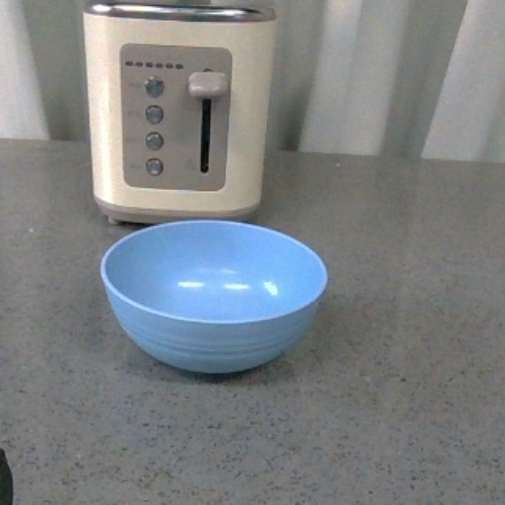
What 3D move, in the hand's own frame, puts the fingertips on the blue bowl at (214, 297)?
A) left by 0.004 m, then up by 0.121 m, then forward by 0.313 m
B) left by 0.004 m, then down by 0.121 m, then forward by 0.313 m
B)

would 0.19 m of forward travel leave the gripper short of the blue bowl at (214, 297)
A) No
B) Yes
B)

